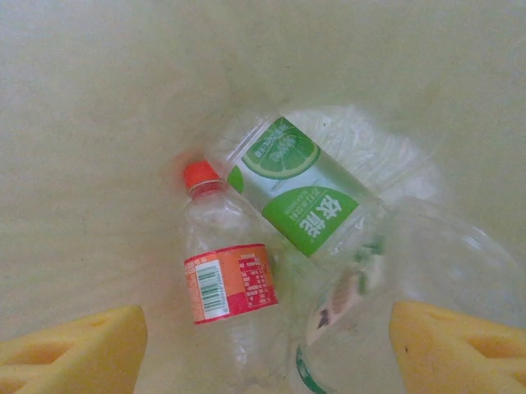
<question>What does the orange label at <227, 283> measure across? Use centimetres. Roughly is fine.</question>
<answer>approximately 5 centimetres</answer>
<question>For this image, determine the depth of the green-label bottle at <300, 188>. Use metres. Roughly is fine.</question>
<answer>approximately 0.20 metres</answer>
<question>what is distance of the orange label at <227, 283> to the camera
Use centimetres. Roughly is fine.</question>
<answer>approximately 20 centimetres</answer>
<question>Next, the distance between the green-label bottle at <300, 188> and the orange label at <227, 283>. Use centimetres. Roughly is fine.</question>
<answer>approximately 7 centimetres</answer>
